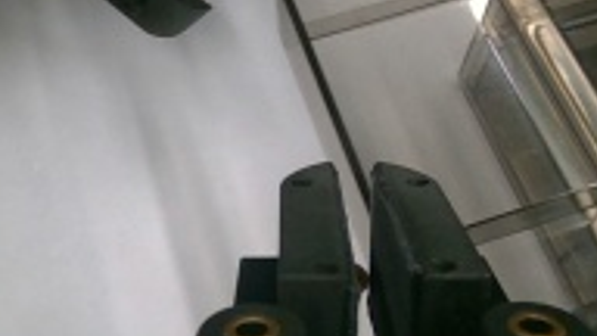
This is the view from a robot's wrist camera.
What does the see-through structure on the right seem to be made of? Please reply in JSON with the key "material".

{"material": "clear plastic or glass"}

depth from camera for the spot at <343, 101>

Around 26.6 centimetres.

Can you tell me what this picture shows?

Two dark gripper fingers point over a pale, smooth surface, with a dark strip running diagonally behind them and clear, see-through structures on the right.

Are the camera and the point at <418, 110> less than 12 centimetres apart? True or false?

False.

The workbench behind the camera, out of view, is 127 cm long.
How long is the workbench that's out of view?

The workbench is 127 cm long.

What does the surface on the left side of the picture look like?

Smooth, plain and whitish-grey

